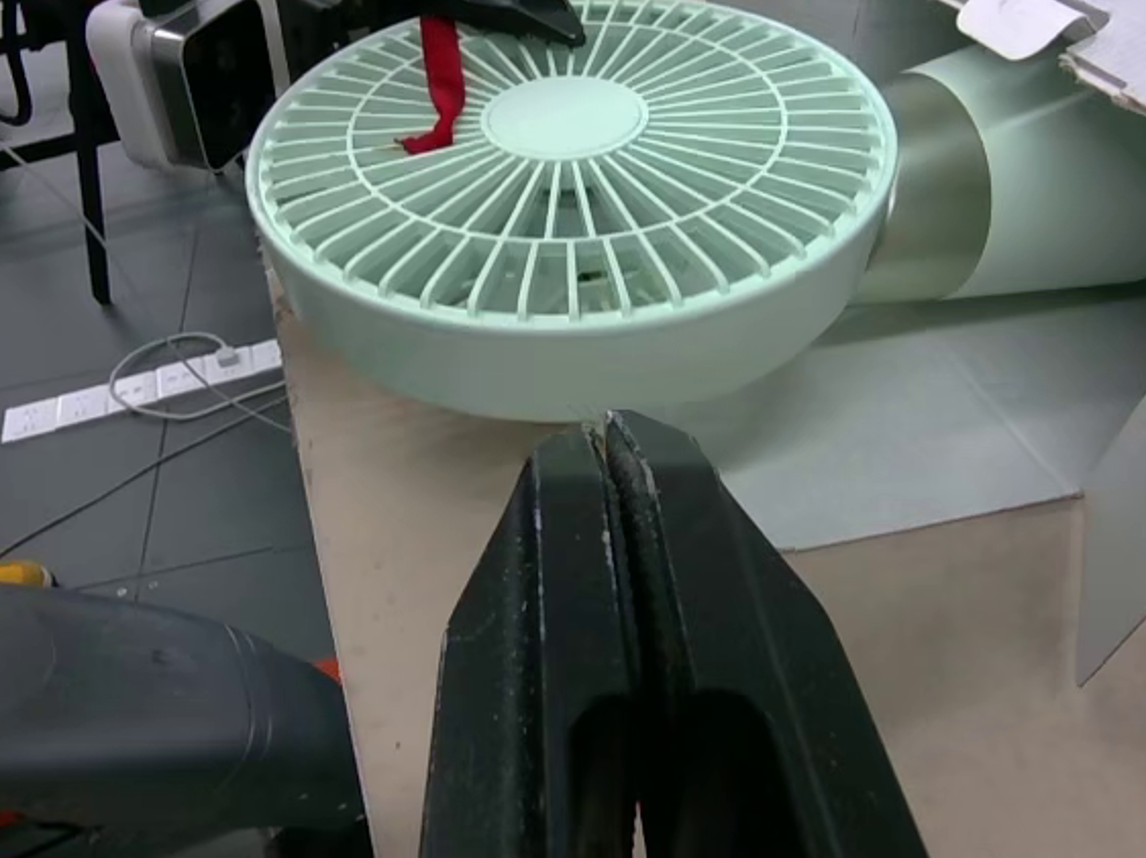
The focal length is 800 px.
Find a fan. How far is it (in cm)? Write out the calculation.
Pixel: (645, 221)
Endpoints: (270, 254), (895, 158)
Apparent size = √((895 − 270)² + (254 − 158)²) = 632 px
Physical size ≈ 12.9 cm
Depth = focal length × physical size / apparent size = 800 × 12.9 / 632 = 16.3 cm
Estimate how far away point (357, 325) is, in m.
0.154
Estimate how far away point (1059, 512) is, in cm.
18.4
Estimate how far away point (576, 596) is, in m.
0.063
